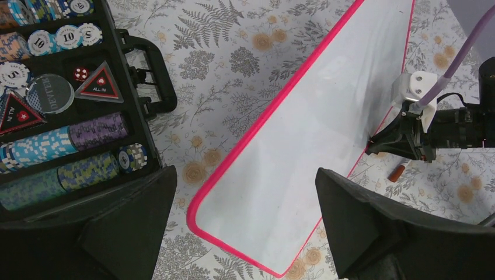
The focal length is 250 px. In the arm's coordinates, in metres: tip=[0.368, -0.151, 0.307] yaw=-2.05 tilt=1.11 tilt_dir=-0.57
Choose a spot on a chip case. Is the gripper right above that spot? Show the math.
Chip case: at (64, 117)
Going straight down, the gripper lands at: (232, 181)
Error right in the picture ~ -0.222 m
Error up in the picture ~ 0.099 m
Picture right, in the arm's axes = (cos(yaw), sin(yaw)) = (cos(-2.05), sin(-2.05)) = (-0.461, -0.887)
Picture up, in the arm's axes = (-sin(yaw), cos(yaw)) = (0.887, -0.461)
Move = error right * picture right + error up * picture up = -0.222 * (-0.461, -0.887) + 0.099 * (0.887, -0.461) = (0.190, 0.151) m
New position = tip + move = (0.368, -0.151) + (0.190, 0.151) = (0.558, 0.000) m
Distance to move = sqrt(0.190**2 + 0.151**2) = 0.243 m
Lined up (within 0.02 m)? 0.243 >= 0.02, so no
